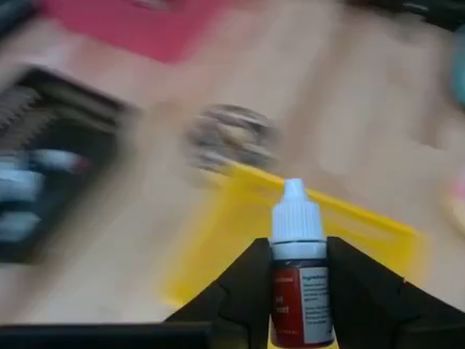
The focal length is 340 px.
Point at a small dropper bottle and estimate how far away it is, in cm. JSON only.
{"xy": [300, 277], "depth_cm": 9.1}
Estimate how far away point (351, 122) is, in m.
0.372
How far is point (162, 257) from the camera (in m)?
0.280
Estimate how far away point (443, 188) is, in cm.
34.0
